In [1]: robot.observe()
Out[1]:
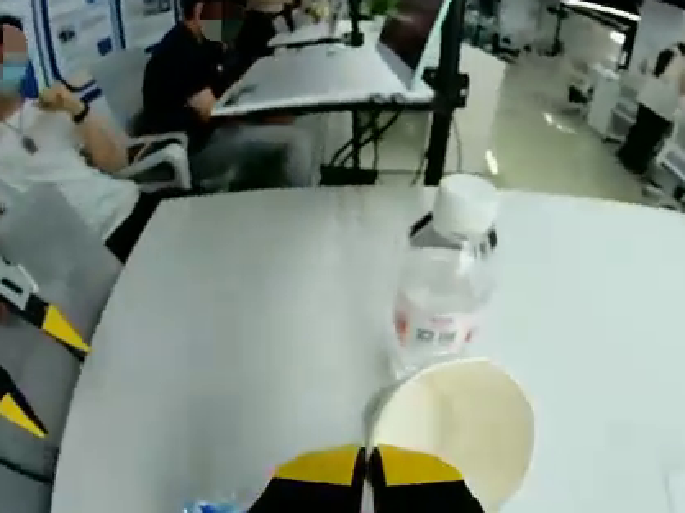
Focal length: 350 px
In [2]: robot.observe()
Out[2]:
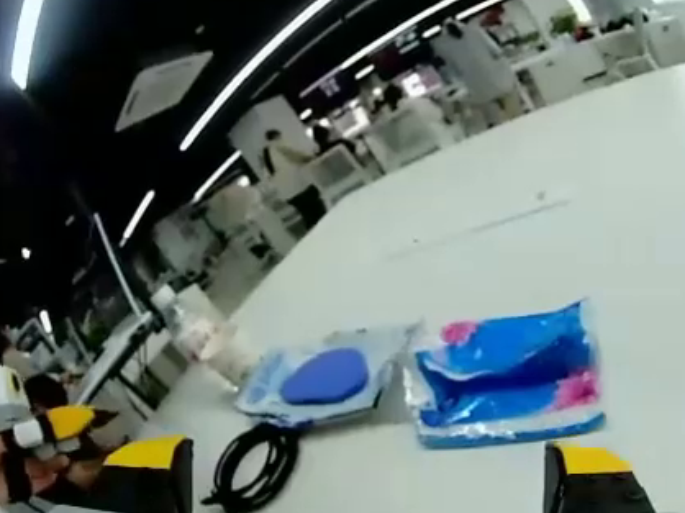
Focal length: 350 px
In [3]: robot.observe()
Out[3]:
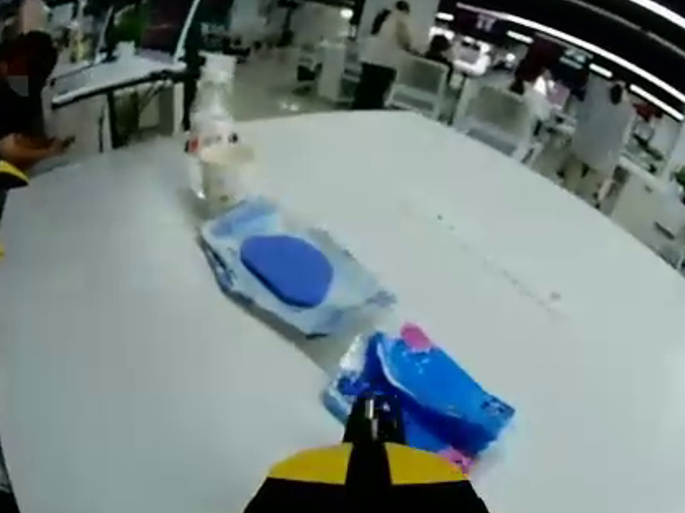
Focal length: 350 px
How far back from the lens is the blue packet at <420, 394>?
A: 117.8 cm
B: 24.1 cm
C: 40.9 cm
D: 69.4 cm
B
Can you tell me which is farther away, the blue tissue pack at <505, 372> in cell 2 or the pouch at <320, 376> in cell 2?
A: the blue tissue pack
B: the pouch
B
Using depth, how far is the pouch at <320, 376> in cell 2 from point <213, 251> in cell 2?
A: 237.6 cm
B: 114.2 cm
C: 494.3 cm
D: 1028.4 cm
C
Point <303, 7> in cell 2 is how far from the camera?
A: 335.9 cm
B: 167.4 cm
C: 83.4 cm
A
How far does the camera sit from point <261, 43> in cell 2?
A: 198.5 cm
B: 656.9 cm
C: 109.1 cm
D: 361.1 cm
D
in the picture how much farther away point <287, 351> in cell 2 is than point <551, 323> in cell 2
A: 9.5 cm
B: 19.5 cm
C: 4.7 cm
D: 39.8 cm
B
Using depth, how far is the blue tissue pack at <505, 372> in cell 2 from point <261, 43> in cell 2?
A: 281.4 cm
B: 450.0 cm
B
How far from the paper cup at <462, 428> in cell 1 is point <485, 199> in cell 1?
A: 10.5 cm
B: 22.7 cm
A
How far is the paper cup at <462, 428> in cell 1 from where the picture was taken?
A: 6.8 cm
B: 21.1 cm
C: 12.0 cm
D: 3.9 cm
C
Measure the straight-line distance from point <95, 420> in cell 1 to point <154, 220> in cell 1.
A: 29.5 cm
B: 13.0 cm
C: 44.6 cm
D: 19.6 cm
A
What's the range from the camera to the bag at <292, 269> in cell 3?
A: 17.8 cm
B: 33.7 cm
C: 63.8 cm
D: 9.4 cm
B
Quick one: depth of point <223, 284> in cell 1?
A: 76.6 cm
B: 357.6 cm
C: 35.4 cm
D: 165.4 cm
C
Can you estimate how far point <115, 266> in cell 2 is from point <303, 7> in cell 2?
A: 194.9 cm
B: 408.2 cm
B
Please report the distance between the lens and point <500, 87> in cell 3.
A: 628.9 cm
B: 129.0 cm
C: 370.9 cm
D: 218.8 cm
D
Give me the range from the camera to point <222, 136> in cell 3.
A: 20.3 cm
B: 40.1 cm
B
